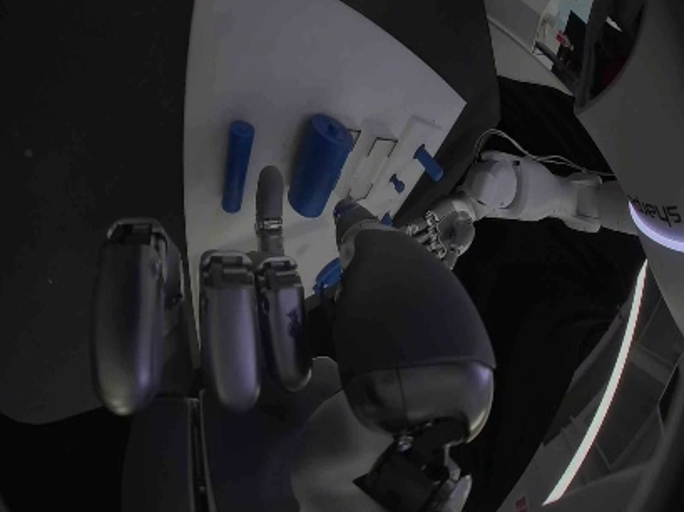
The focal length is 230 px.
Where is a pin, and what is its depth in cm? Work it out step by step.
Position in the image: (238, 161)
Opposite edges: (233, 213), (242, 122)
Span in pixels = √((242 − 233)² + (213 − 122)²) = 91 px
Actual span ≈ 4.5 cm
Depth = focal length × actual span ÷ span in pixels = 230 × 4.5 ÷ 91 = 11.4 cm
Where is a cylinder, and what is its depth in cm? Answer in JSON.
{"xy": [320, 161], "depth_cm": 13.0}
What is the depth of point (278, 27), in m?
0.089
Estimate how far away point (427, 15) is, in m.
0.129
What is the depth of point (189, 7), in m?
0.066
